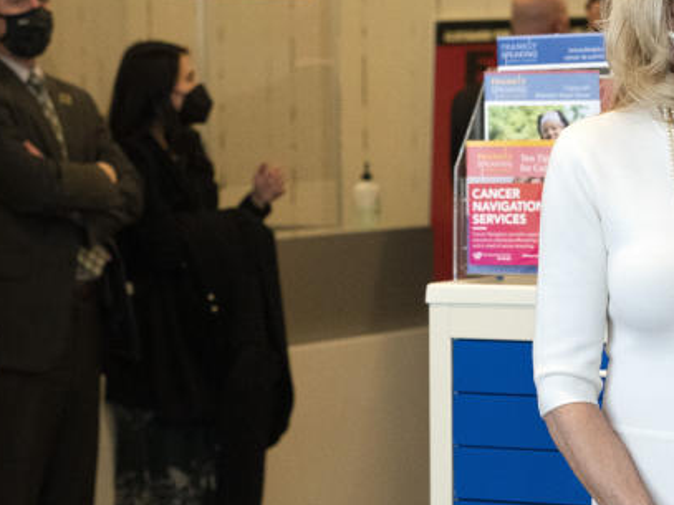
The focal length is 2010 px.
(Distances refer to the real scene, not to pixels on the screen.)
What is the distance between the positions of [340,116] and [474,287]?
175 inches

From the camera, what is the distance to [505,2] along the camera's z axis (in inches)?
316

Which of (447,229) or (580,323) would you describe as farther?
(447,229)

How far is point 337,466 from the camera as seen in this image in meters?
6.22

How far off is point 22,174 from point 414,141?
3.60 m

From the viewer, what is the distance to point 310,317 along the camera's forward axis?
20.5 feet

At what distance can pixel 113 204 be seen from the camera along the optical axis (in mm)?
4926

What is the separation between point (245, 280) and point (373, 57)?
2.94 meters

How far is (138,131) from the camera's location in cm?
544

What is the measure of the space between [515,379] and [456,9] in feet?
16.8

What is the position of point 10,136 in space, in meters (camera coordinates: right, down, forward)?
(-0.78, -0.28, 4.80)

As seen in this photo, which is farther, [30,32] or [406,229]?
[406,229]

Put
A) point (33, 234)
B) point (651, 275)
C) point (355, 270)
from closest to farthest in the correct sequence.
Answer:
point (651, 275) < point (33, 234) < point (355, 270)

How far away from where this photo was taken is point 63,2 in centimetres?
624

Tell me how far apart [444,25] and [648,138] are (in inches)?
227

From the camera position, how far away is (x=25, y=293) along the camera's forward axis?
15.8ft

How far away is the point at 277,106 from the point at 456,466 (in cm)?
396

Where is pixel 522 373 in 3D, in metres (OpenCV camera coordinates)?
(0.29, 0.19, 3.13)

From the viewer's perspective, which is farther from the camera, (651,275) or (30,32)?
(30,32)

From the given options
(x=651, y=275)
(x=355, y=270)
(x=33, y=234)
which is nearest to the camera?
(x=651, y=275)

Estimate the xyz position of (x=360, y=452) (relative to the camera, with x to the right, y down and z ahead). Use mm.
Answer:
(73, 629, 6310)

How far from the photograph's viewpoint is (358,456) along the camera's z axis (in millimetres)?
6306

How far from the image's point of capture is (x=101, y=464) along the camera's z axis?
5417 mm
